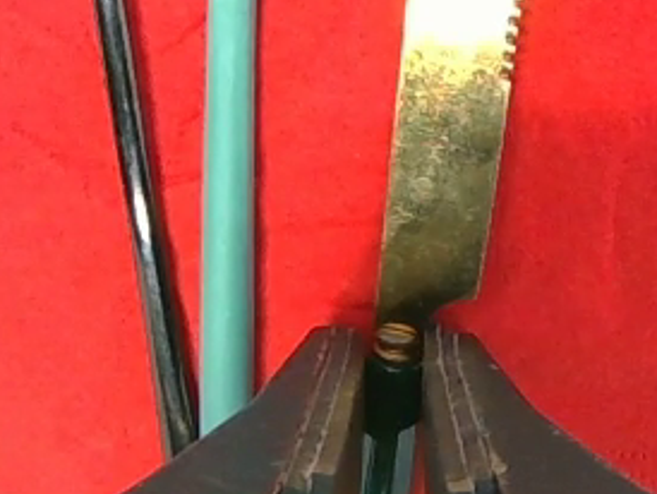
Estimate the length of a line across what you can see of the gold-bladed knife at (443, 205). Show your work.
Actual size ≈ 1.5 cm
Edges: (389, 199), (489, 211)
Apparent size = √((489 - 389)² + (211 - 199)²) = 101 px
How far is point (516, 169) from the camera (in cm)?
14.0
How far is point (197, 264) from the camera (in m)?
0.152
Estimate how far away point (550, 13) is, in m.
0.132
